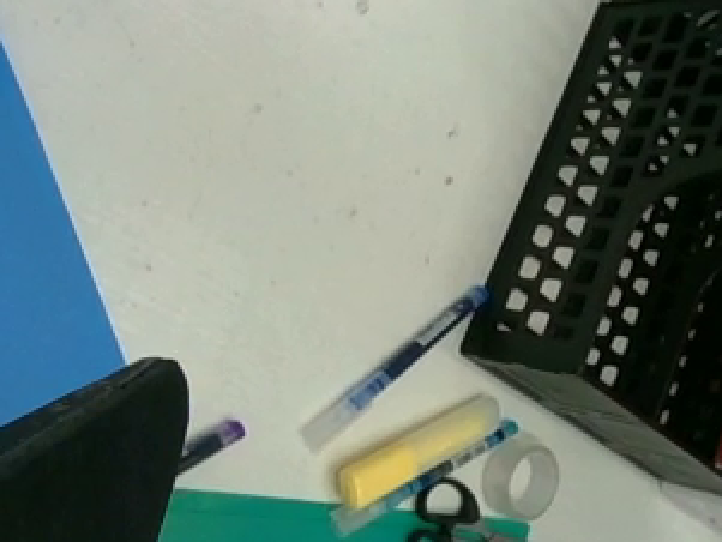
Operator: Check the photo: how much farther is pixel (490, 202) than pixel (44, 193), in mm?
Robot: 167 mm.
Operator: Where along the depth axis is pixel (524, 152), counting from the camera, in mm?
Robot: 570 mm.
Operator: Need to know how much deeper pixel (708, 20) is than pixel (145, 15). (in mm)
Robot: 132 mm.
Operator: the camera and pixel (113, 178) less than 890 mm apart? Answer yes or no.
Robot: Yes.
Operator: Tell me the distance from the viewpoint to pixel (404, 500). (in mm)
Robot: 525 mm.
